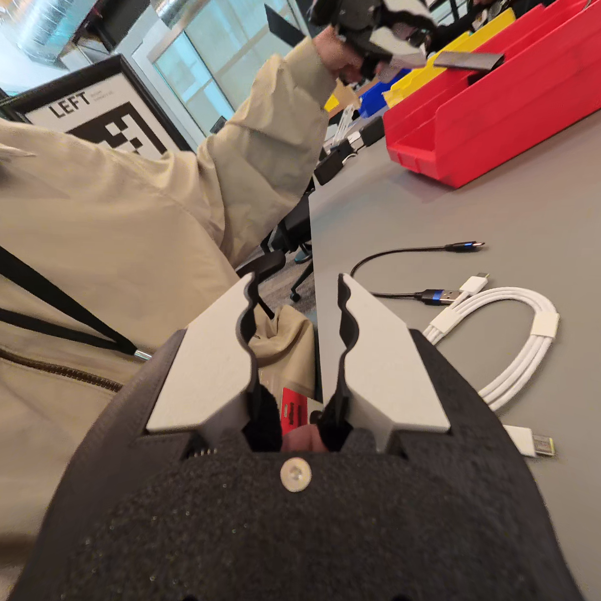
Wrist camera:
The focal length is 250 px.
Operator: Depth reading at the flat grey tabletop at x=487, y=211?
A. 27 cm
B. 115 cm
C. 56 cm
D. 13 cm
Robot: A. 27 cm
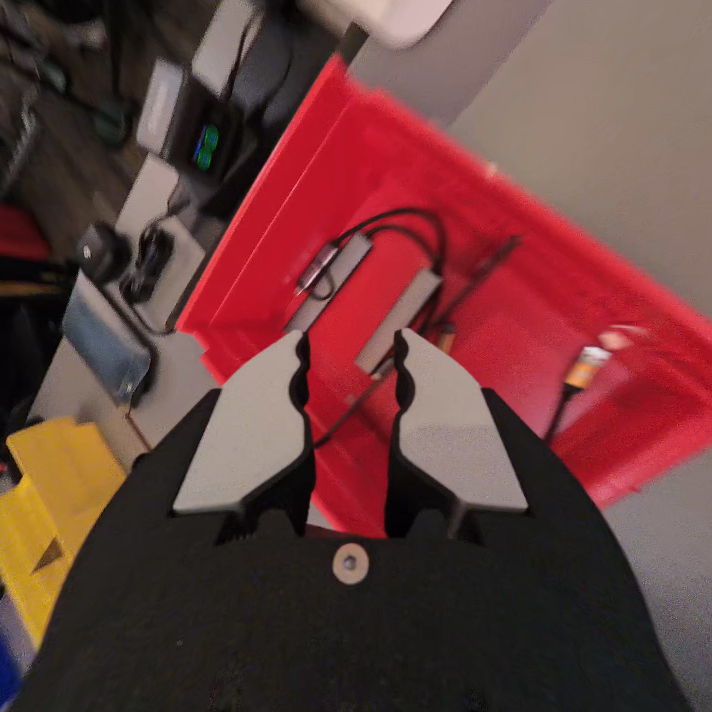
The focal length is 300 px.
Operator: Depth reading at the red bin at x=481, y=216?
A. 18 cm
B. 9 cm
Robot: A. 18 cm
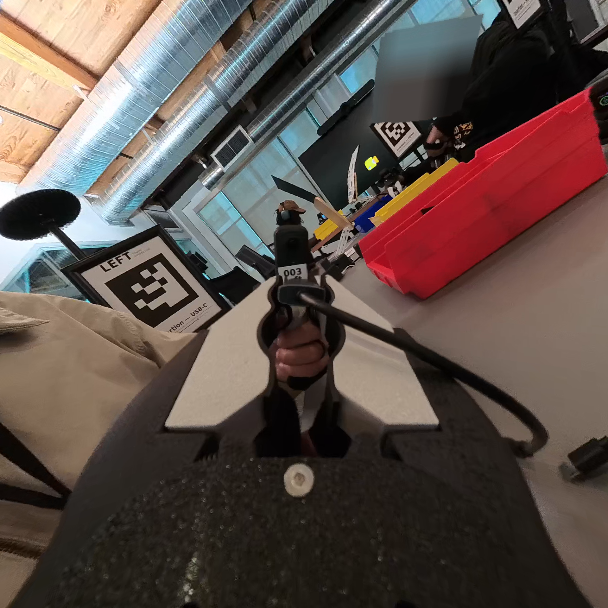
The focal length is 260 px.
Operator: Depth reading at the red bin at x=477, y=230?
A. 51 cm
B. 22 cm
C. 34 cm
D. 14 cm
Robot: C. 34 cm
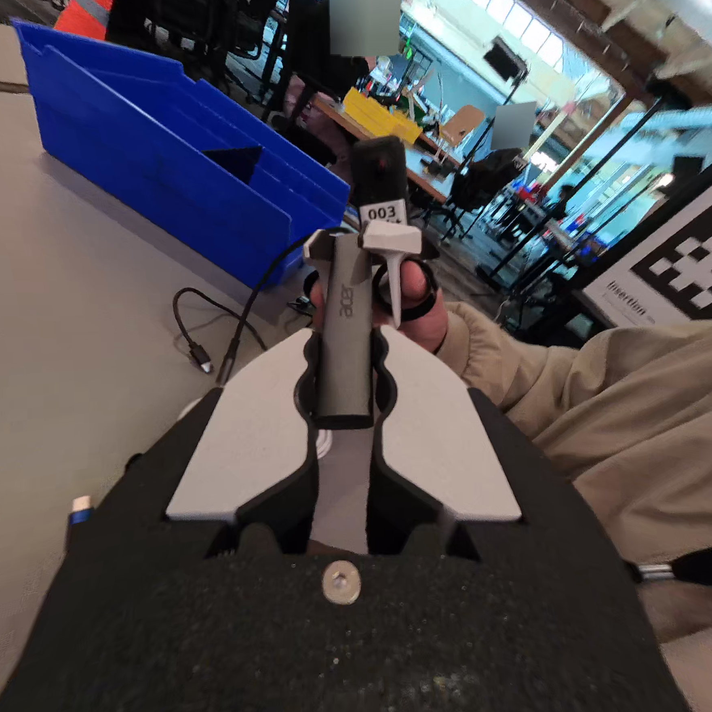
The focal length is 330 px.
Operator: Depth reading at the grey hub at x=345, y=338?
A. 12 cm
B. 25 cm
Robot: A. 12 cm
